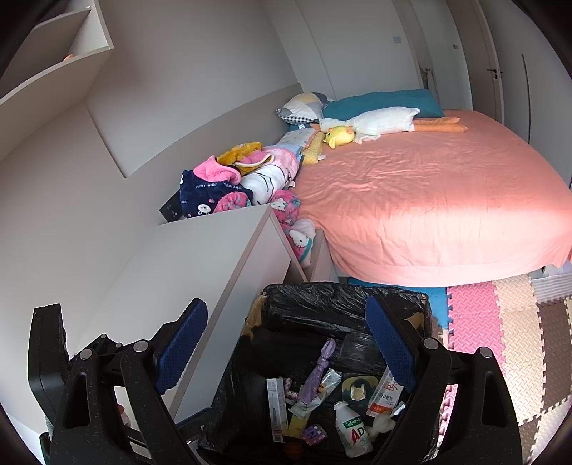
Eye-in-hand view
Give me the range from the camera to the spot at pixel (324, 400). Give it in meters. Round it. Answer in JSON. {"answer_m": 0.39}
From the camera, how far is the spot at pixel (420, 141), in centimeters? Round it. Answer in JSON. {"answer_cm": 107}
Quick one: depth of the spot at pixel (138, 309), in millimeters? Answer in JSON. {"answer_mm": 399}
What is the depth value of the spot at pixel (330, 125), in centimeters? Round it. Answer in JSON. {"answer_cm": 146}
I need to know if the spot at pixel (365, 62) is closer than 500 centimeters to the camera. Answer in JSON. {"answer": true}
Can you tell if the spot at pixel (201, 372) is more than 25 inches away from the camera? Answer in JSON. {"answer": false}
